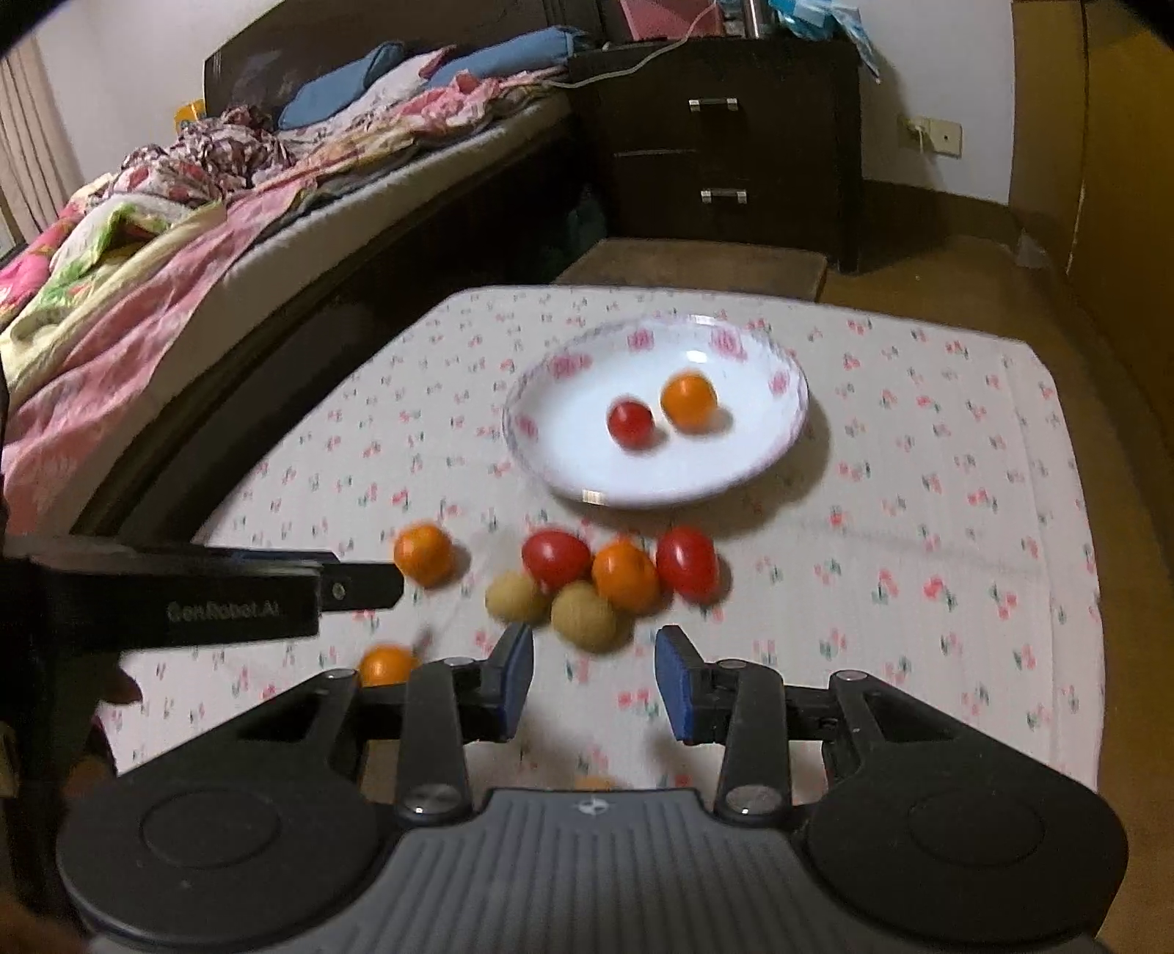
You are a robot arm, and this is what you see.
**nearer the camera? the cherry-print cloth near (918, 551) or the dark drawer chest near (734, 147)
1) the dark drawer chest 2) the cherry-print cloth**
2)

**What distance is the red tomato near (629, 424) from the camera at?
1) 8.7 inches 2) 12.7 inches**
2)

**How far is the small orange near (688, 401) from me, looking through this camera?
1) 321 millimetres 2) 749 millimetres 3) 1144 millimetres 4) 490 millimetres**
1)

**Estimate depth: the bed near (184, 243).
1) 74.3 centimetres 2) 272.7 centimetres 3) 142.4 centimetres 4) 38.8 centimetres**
4)

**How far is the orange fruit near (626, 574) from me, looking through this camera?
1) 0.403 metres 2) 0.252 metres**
2)

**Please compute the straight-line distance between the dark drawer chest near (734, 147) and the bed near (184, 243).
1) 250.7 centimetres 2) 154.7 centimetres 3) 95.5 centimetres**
3)

